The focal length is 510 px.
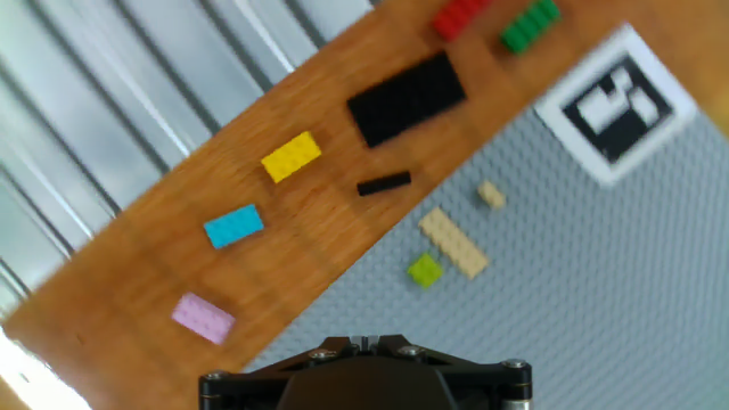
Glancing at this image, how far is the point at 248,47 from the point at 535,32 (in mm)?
164

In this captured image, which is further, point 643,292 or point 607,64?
point 643,292

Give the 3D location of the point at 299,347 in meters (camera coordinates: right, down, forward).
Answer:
(-0.044, 0.085, 0.323)

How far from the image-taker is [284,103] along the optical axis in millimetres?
305

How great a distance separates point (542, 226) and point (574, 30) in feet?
0.376

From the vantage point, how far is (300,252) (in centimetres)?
31.8

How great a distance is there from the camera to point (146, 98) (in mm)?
307

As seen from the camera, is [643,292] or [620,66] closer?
[620,66]

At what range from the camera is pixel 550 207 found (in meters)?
0.309

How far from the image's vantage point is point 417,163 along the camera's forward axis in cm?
30.9

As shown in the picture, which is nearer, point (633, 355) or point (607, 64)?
point (607, 64)

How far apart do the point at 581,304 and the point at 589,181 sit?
2.98 inches

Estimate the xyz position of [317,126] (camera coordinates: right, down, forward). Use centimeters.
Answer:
(-3.1, -5.1, 30.7)

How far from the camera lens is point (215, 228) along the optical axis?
31.0 centimetres

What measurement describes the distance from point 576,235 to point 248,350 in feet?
0.706

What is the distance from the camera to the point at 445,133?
306 mm

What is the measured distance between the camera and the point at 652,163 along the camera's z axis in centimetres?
30.4

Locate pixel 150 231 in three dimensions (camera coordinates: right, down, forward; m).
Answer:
(-0.134, 0.012, 0.317)

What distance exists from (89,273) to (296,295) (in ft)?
0.425

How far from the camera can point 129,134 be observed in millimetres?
310

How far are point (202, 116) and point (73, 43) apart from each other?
0.085 m
